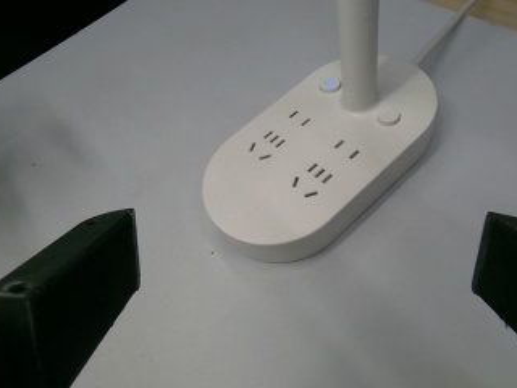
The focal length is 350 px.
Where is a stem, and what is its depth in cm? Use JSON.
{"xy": [356, 49], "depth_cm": 19.8}
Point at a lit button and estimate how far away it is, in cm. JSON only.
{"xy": [330, 83], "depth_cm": 25.4}
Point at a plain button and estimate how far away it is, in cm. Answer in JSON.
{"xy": [386, 118], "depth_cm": 22.5}
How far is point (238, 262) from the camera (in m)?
0.232
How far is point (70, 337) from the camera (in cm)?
6.2
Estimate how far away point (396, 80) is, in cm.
24.4
